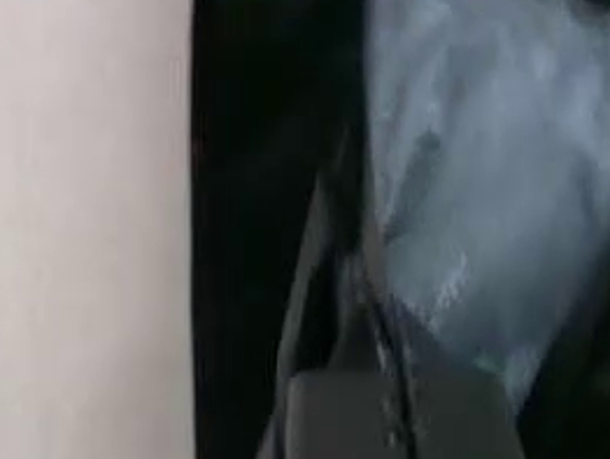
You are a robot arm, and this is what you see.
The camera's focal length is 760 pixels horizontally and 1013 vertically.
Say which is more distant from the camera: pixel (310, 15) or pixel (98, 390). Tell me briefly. Looks like pixel (98, 390).
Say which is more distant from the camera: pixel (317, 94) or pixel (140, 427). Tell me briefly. Looks like pixel (140, 427).
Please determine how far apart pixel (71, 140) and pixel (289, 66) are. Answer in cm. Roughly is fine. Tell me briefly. They're about 9 cm apart.
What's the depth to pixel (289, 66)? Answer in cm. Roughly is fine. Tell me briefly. Around 29 cm.
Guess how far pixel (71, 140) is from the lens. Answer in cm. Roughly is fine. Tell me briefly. Looks like 31 cm.
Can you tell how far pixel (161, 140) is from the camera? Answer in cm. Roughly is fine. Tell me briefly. Looks like 32 cm.
